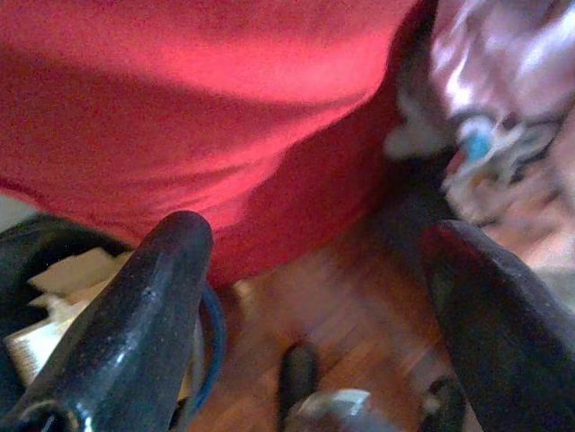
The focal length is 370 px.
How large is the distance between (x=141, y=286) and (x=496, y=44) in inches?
11.86

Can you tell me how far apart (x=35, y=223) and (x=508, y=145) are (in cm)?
45.6

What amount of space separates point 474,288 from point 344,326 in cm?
61.4

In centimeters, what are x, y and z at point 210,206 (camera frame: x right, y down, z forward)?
(-6.5, -0.8, 30.1)

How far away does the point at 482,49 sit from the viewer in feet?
0.870

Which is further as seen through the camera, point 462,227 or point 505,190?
point 505,190

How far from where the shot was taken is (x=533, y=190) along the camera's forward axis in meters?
0.297

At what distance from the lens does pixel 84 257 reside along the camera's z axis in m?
0.441

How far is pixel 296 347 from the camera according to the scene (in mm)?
641

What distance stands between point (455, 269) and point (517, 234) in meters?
0.296

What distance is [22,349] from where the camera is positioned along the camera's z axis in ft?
1.487

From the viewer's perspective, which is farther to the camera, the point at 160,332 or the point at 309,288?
the point at 309,288

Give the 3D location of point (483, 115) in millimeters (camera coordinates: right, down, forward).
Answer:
(147, -76, 269)

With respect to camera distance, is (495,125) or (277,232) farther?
(277,232)

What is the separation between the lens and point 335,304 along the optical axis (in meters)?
0.663

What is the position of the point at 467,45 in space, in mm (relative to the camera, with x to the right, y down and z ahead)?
(133, -127, 265)

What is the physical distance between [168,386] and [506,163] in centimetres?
33.1

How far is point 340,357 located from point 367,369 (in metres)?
0.052

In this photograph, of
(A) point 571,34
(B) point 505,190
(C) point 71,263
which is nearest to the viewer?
(A) point 571,34

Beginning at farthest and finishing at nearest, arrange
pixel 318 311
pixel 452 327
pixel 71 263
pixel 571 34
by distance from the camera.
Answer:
pixel 318 311, pixel 71 263, pixel 571 34, pixel 452 327

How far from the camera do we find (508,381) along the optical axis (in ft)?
0.208

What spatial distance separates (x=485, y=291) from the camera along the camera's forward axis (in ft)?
0.232

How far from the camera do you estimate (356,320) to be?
0.659m
